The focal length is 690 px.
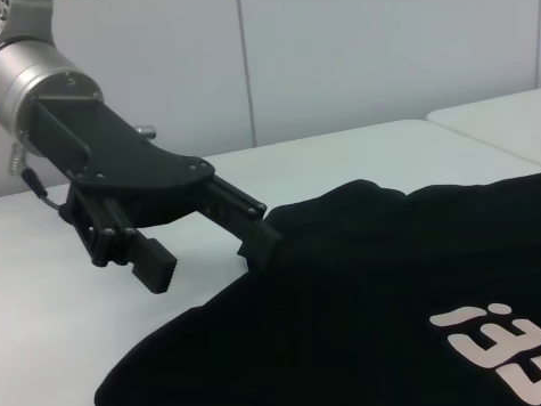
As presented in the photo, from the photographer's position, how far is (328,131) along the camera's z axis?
0.864 metres

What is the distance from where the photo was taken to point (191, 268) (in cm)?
53.4

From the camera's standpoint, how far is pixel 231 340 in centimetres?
41.7

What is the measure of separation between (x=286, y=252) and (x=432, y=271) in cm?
10.8

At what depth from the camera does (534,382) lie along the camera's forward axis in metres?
0.360

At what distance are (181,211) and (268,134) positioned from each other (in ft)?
1.520

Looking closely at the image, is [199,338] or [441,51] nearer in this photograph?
[199,338]

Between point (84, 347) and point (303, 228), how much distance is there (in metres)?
0.199

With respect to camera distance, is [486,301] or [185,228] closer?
[486,301]

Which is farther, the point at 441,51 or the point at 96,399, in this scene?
the point at 441,51

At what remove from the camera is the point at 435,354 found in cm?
39.1

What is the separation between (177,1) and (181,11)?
12mm

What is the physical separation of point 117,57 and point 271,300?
40.9 centimetres

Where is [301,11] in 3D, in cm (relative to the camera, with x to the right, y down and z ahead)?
(3.6, -22.2, 80.3)

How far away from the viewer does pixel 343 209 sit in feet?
1.930

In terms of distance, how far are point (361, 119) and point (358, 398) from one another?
1.832 feet

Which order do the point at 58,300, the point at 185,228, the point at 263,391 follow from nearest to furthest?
the point at 263,391 < the point at 58,300 < the point at 185,228

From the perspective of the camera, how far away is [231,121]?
820 mm

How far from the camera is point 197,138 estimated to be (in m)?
0.813

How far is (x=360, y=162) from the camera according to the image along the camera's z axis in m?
0.722

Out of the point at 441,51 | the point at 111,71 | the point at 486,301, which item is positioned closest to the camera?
the point at 486,301

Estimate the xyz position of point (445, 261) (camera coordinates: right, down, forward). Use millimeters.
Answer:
(125, 42, 491)

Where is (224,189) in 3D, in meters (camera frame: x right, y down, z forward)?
(-0.026, -0.007, 0.390)
